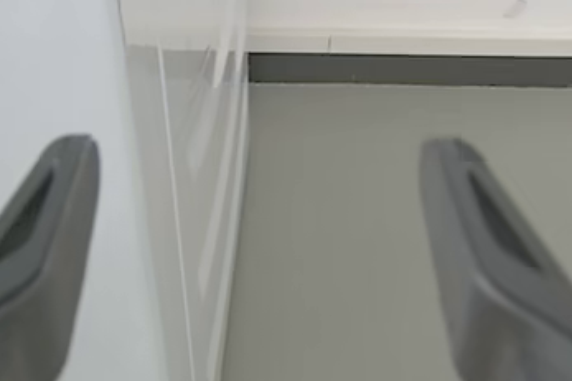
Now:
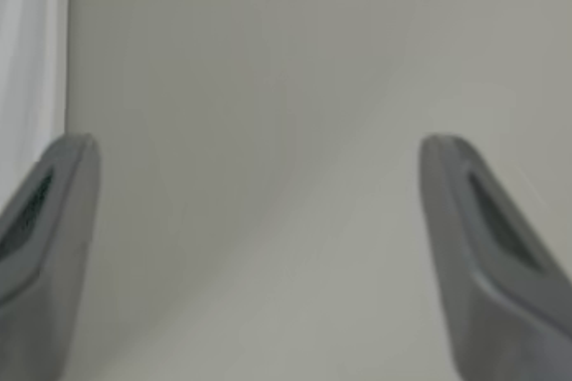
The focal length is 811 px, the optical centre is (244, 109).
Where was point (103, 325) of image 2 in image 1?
out of view
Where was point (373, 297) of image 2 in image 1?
out of view
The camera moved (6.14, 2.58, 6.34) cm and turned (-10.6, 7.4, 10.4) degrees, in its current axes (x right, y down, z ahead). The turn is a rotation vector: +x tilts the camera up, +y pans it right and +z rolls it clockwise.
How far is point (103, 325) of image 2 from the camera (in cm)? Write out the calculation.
In image 1: out of view, so can't triangulate
Estimated depth ≈ 55.9 cm
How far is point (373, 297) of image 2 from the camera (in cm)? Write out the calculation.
In image 1: out of view, so can't triangulate
Estimated depth ≈ 55.4 cm
